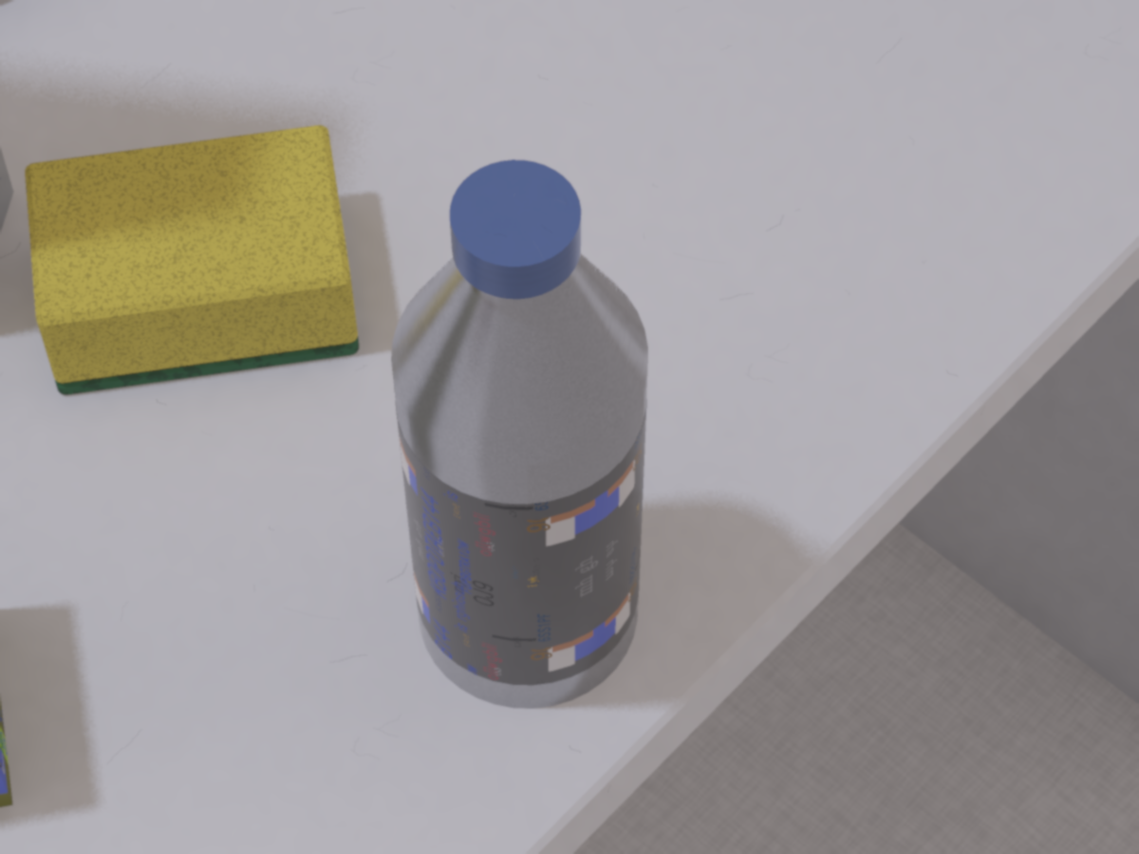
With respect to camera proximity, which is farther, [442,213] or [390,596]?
[442,213]

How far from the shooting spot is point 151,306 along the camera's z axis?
2.599ft

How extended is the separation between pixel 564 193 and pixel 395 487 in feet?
0.665

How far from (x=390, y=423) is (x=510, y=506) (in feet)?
0.503

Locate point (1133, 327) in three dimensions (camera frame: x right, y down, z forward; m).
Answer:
(0.276, -0.049, 1.337)

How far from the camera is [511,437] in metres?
0.650

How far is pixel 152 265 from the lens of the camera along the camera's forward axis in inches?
31.45

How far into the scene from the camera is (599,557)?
2.322 ft

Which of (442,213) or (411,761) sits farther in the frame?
(442,213)

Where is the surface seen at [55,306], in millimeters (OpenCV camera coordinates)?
(-149, -35, 791)

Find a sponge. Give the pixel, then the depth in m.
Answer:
(190, 260), 0.800 m

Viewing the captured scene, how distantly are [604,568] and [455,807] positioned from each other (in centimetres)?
8.8

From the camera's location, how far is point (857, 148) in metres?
0.871

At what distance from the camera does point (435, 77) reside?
0.887 m

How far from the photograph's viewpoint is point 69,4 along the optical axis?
0.903 meters

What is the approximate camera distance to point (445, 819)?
75.1cm

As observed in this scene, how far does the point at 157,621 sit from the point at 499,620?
11.6 cm

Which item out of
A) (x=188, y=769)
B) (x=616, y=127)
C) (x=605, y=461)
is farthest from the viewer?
(x=616, y=127)
